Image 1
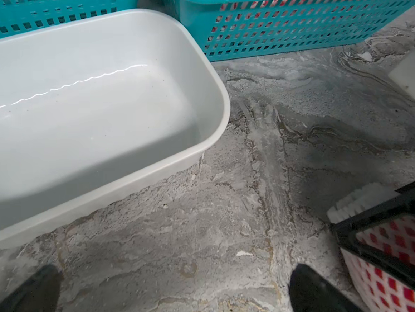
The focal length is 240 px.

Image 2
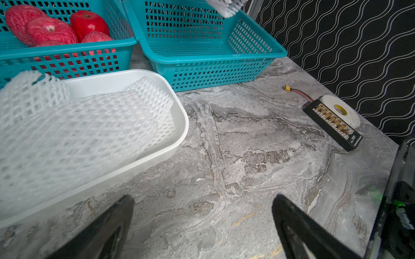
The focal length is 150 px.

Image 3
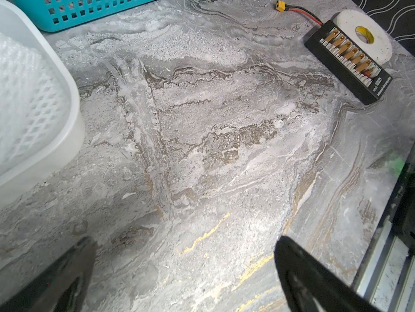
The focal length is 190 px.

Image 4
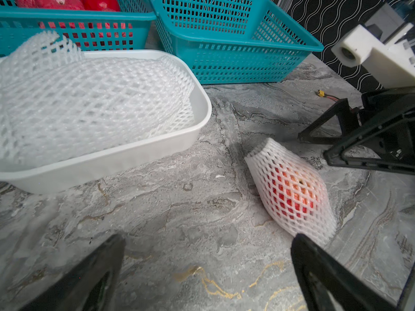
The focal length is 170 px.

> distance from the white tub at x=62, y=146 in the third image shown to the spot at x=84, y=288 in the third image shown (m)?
Estimated: 0.099 m.
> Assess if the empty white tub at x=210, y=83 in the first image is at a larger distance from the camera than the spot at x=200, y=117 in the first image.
no
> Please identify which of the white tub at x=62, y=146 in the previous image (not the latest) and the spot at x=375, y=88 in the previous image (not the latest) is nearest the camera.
The white tub at x=62, y=146 in the previous image (not the latest) is in front.
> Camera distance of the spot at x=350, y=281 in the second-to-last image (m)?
Somewhere near 0.247 m.
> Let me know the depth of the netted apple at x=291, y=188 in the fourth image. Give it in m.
Roughly 0.203 m from the viewpoint.
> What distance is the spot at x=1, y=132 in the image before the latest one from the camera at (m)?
I'd estimate 0.125 m.
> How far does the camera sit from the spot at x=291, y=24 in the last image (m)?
Somewhere near 0.413 m.
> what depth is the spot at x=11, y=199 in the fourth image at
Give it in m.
Maybe 0.187 m.
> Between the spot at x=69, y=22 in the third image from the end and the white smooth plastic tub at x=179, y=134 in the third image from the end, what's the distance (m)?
Around 0.399 m.
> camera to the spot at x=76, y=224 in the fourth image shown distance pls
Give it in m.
It's roughly 0.190 m from the lens.
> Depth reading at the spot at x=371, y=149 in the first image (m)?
Close to 0.304 m.
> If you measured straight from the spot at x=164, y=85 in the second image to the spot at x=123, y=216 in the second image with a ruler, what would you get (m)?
Just about 0.216 m.
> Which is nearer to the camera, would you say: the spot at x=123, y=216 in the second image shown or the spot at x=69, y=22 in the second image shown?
the spot at x=123, y=216 in the second image shown
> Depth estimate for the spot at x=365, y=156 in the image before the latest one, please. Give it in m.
Roughly 0.310 m from the viewpoint.
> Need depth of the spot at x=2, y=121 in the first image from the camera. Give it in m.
It's 0.217 m away.
